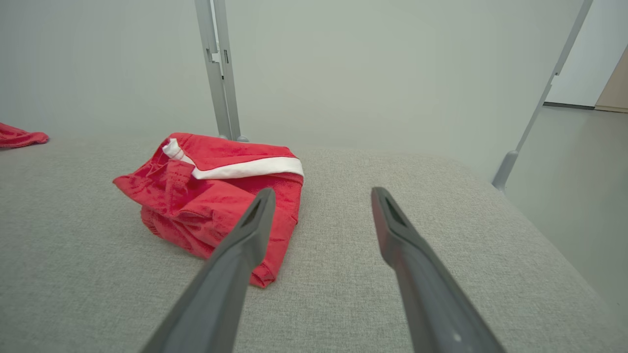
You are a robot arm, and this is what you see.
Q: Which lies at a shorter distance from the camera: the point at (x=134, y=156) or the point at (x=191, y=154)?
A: the point at (x=191, y=154)
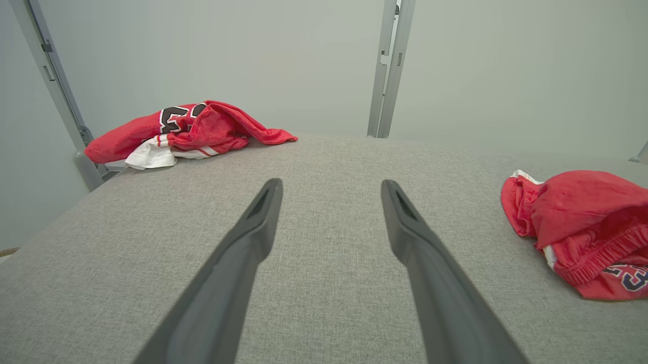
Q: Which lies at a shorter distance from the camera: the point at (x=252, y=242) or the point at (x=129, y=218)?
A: the point at (x=252, y=242)
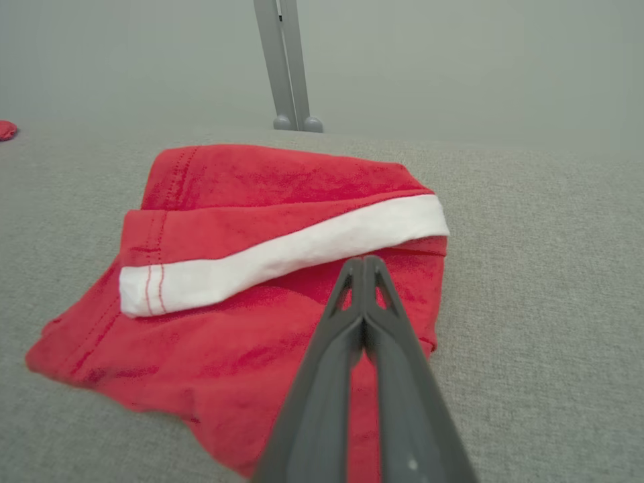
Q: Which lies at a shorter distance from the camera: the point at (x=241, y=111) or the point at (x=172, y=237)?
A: the point at (x=172, y=237)
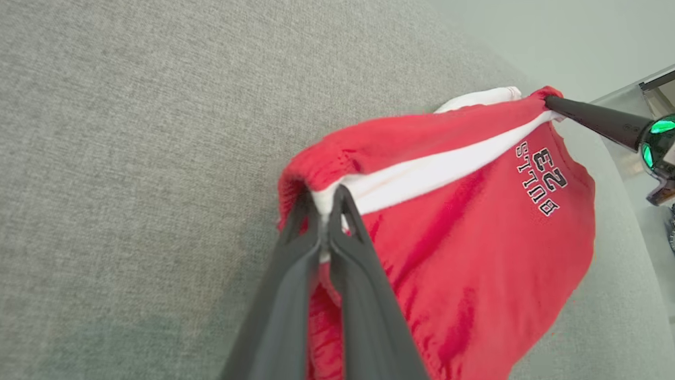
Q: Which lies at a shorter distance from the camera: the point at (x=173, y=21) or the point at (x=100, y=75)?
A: the point at (x=100, y=75)
